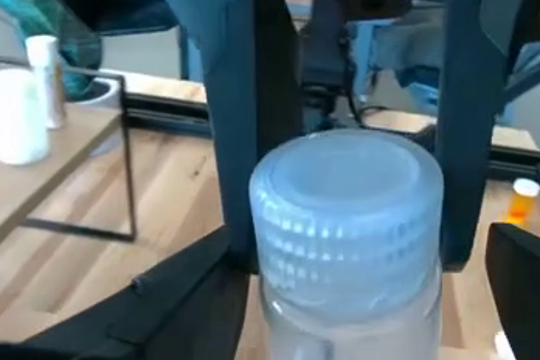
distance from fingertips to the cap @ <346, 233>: 3 centimeters
